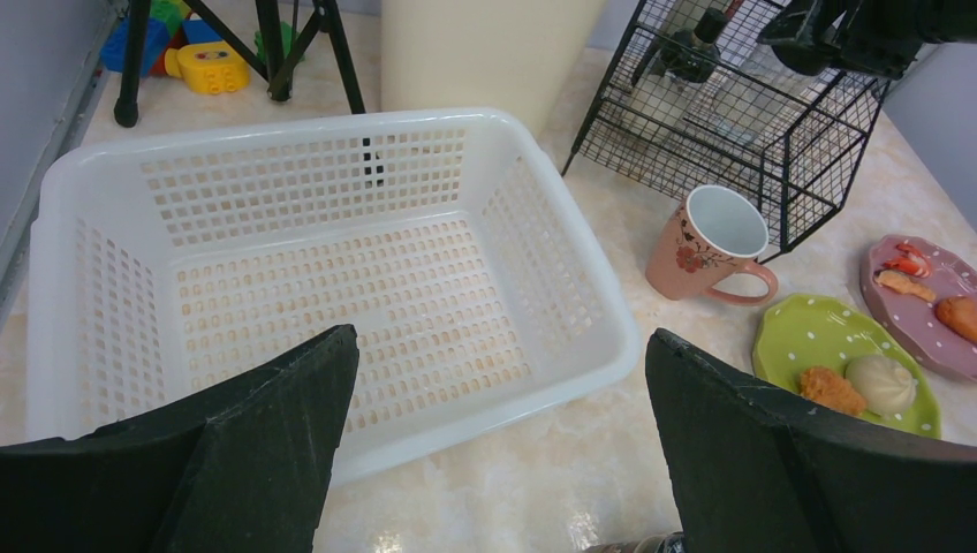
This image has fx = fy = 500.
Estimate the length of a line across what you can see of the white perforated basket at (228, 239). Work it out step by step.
Actual size ≈ 35.0 cm
Edges: (30, 331), (612, 273)
Apparent size = √((612 - 30)² + (331 - 273)²) = 585 px
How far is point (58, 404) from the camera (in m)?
0.242
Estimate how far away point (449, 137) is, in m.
0.435
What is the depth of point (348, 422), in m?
0.372
